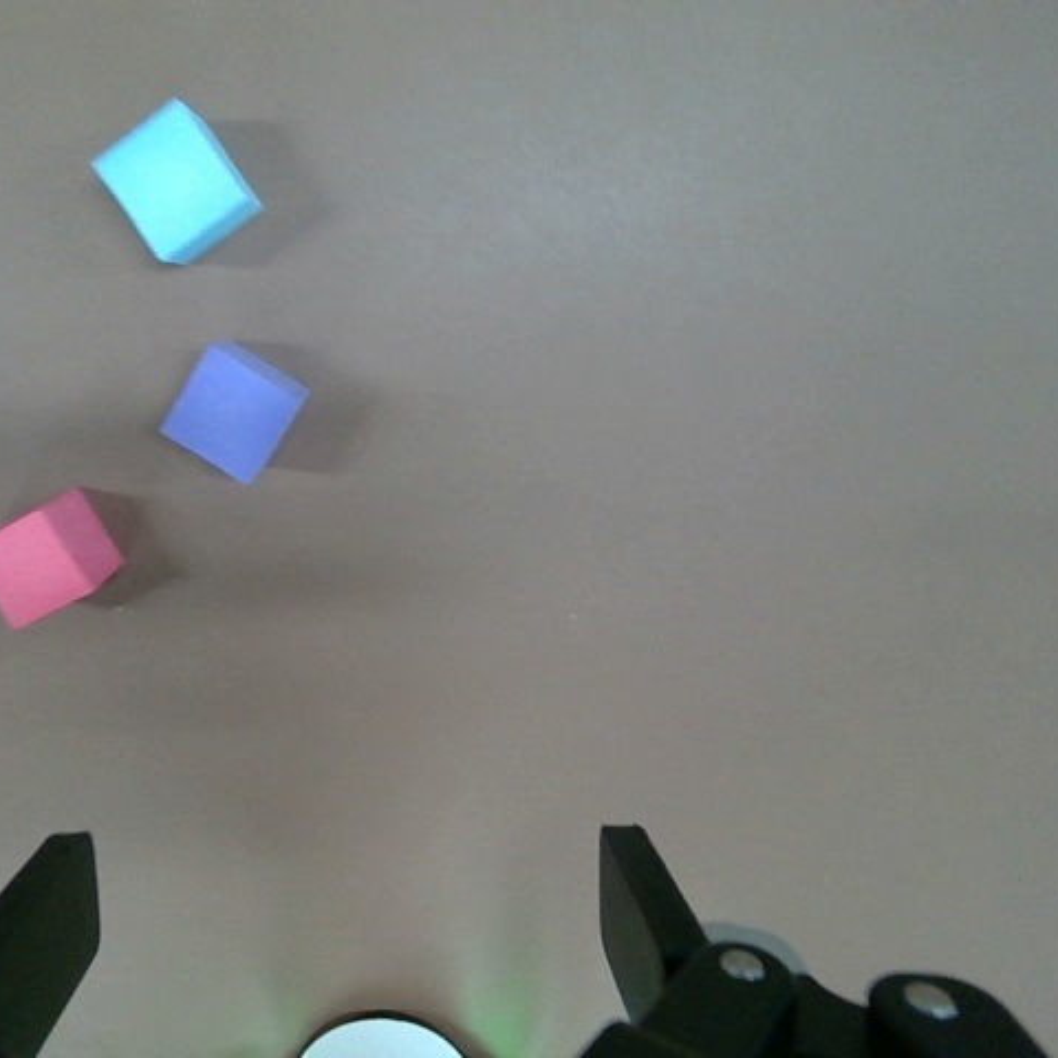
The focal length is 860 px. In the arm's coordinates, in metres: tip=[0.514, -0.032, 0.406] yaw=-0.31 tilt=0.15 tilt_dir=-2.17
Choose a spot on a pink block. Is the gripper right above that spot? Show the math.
Pink block: pixel (51, 556)
Where the gripper would land: (409, 465)
Error right in the picture ~ -0.216 m
Error up in the picture ~ -0.044 m
Picture right, in the arm's axes = (cos(yaw), sin(yaw)) = (cos(-0.31), sin(-0.31)) = (0.952, -0.305)
Picture up, in the arm's axes = (-sin(yaw), cos(yaw)) = (0.305, 0.952)
Move = error right * picture right + error up * picture up = -0.216 * (0.952, -0.305) + (-0.044) * (0.305, 0.952) = (-0.219, 0.024) m
New position = tip + move = (0.514, -0.032) + (-0.219, 0.024) = (0.295, -0.008) m
Distance to move = sqrt((-0.219)**2 + 0.024**2) = 0.220 m
Lined up (within 0.02 m)? 0.220 >= 0.02, so no
